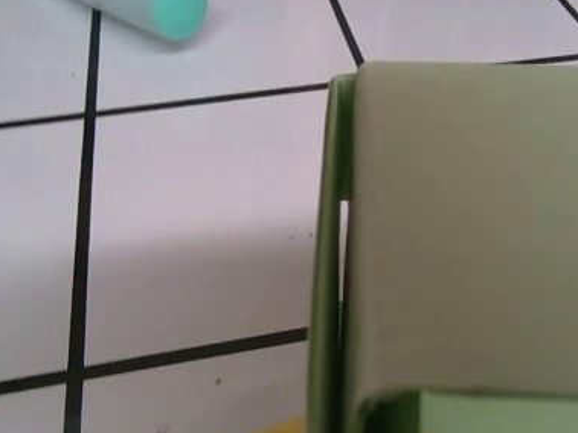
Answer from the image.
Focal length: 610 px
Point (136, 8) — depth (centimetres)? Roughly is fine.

22 cm.

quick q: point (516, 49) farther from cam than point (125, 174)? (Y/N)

Y.

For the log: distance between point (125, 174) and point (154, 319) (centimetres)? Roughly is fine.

6 cm.

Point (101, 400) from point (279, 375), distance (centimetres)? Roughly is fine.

4 cm.

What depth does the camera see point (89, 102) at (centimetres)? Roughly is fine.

22 cm.

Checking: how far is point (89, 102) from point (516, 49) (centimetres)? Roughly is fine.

16 cm.

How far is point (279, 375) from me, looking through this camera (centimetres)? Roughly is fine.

15 cm.

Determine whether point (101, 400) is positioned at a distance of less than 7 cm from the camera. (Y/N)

N.

